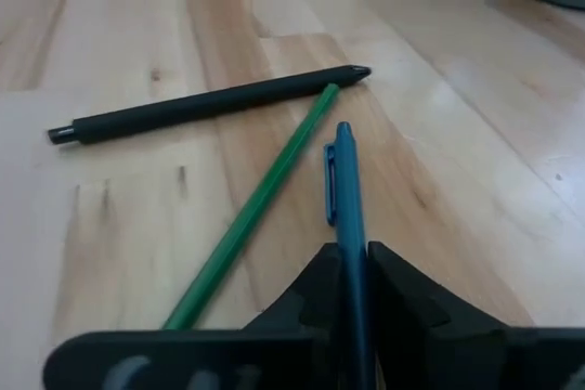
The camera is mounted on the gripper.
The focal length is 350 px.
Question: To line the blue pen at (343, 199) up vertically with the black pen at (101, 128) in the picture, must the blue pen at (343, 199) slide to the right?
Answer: no

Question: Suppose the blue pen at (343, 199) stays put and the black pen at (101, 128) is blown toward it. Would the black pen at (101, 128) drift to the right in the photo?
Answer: yes

